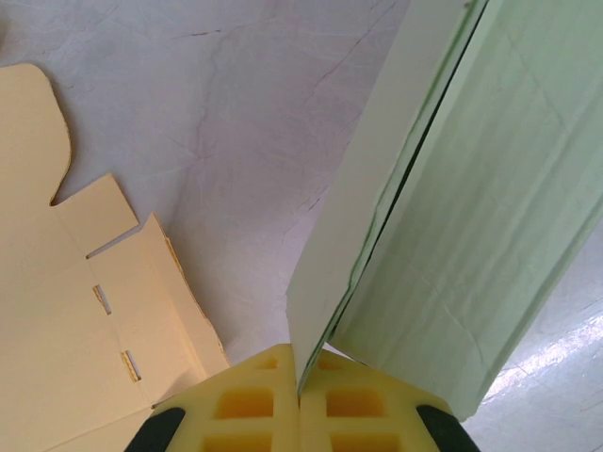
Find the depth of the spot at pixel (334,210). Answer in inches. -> 3.8 in.
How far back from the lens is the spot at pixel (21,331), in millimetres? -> 251 mm.
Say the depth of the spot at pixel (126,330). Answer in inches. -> 9.1 in.
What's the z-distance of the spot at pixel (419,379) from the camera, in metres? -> 0.088 m.
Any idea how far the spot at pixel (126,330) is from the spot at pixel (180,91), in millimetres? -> 149 mm.
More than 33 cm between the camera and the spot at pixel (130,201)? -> Nope.
